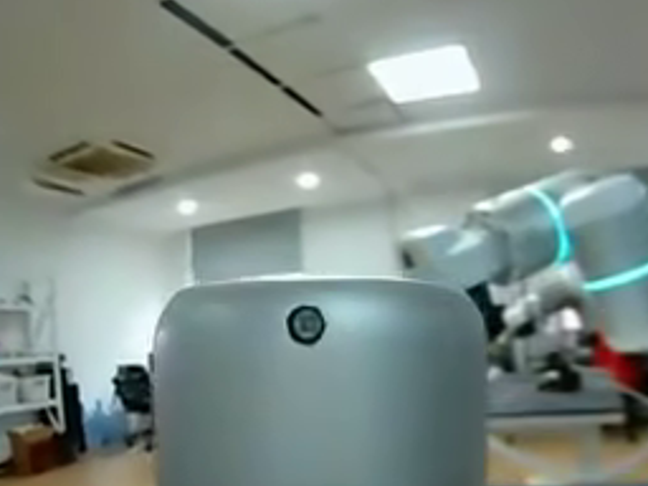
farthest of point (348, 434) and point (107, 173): point (107, 173)
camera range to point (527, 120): 3.88 m
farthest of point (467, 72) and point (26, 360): point (26, 360)
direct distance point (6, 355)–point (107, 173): 1.87 m
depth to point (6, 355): 4.11 m
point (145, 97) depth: 3.33 m
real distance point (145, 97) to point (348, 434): 3.62 m
